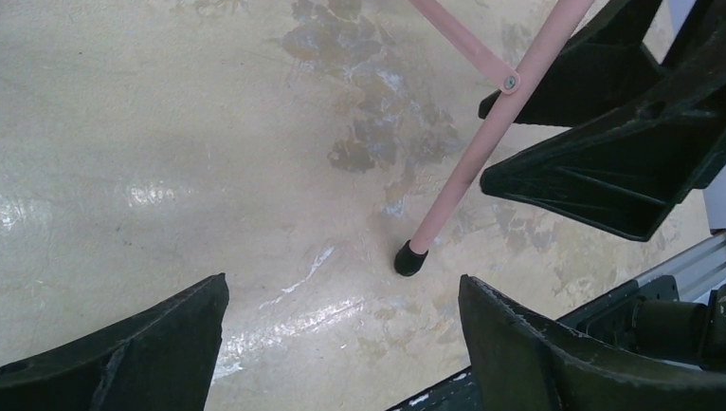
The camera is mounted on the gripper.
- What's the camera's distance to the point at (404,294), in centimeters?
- Approx. 30.7 centimeters.
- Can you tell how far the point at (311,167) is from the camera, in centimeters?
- Approx. 27.9 centimeters.
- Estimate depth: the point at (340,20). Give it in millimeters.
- Approx. 304 millimeters.
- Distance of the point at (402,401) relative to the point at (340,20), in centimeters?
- Approx. 28.5 centimeters.
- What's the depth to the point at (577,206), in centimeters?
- Approx. 19.2 centimeters.
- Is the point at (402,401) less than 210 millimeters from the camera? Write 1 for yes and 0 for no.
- 0
